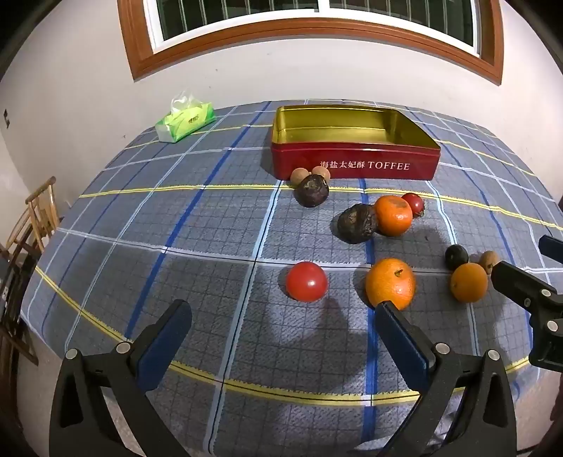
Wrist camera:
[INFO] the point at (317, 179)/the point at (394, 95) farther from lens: point at (394, 95)
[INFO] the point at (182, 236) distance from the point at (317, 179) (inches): 6
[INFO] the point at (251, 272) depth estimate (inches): 7
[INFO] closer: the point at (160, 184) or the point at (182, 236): point at (182, 236)
